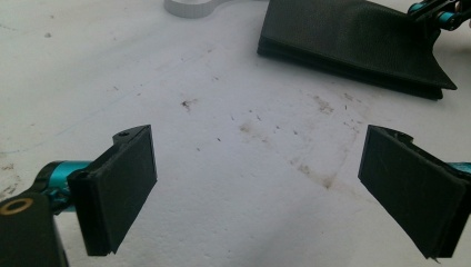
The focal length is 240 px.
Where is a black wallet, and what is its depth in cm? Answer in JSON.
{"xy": [357, 39], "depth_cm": 25.0}
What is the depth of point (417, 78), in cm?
22.2
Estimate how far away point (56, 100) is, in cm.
17.7
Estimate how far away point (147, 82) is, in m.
0.200
